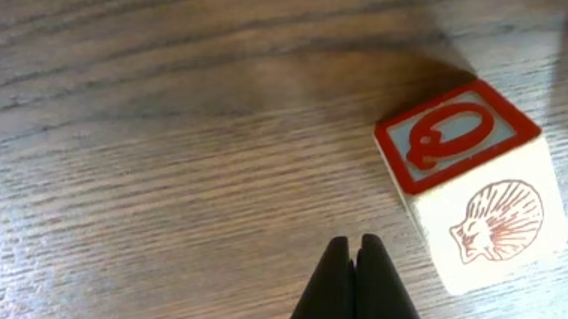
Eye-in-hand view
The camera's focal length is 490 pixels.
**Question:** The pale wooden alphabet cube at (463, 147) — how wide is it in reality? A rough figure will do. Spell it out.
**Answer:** one inch

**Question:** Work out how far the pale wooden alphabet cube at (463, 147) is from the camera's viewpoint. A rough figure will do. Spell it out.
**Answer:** four inches

